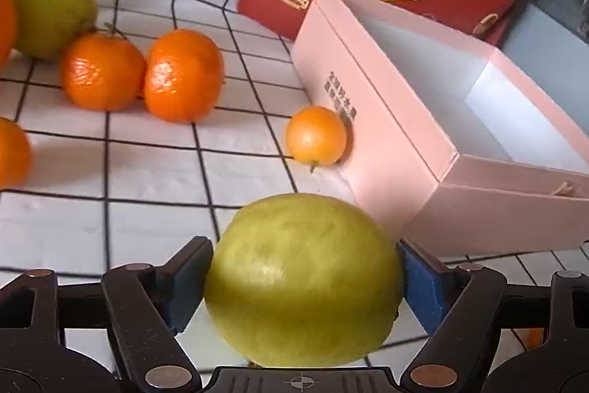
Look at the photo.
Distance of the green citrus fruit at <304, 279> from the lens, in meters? Depth: 0.11 meters.
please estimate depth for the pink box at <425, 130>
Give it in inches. Close to 8 inches.
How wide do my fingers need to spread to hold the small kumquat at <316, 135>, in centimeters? My estimate is 4 centimeters.
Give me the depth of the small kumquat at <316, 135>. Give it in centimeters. Close to 24 centimeters.
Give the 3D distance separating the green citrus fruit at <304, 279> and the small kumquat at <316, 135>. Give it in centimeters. I get 13 centimeters.
